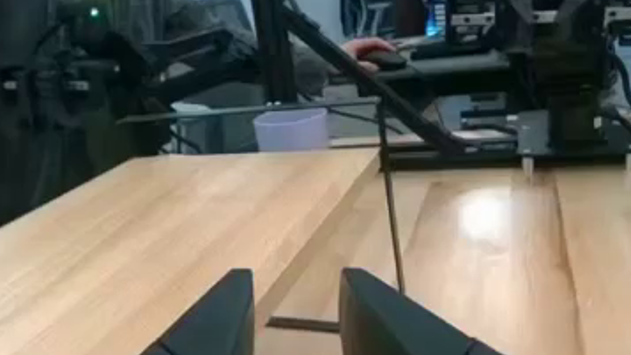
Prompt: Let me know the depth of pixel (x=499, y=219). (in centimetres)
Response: 60.4 cm

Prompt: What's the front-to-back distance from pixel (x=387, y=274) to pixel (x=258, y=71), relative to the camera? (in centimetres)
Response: 28.7 cm

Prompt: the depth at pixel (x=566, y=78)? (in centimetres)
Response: 69.8 cm

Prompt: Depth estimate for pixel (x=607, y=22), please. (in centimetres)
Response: 54.8 cm

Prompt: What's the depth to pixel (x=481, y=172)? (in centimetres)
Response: 74.4 cm

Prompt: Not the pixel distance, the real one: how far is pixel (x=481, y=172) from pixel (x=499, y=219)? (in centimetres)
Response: 15.0 cm

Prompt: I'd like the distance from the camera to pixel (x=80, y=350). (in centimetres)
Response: 18.5 cm

